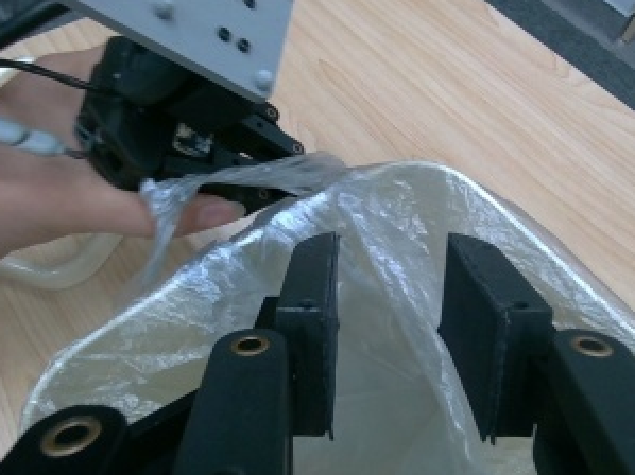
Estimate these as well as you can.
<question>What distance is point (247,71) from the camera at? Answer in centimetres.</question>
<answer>around 15.6 centimetres</answer>
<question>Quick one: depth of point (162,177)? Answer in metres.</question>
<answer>around 0.194 metres</answer>
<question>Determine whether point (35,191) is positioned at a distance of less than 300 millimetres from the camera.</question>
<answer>yep</answer>
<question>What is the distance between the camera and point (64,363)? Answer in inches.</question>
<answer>around 4.9 inches</answer>
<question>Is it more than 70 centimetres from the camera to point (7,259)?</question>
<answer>nope</answer>
